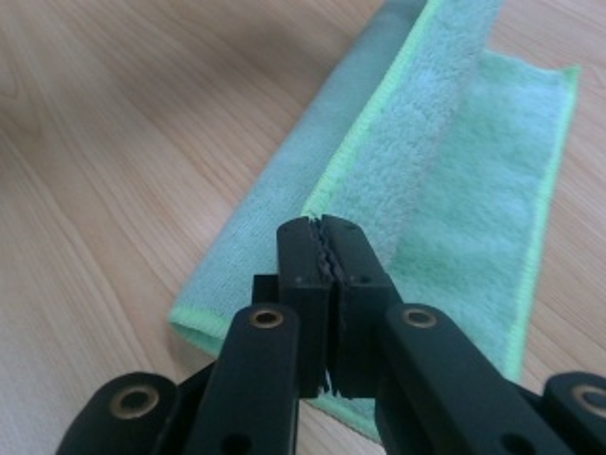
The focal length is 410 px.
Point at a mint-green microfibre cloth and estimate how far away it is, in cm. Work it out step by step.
Pixel: (445, 209)
Opposite edges: (270, 160), (547, 216)
Apparent size = √((547 − 270)² + (216 − 160)²) = 283 px
Real size ≈ 14.1 cm
Distance from the camera = focal length × real size / apparent size = 410 × 14.1 / 283 = 20.4 cm
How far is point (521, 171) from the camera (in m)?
0.217
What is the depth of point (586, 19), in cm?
28.6
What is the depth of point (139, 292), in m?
0.183
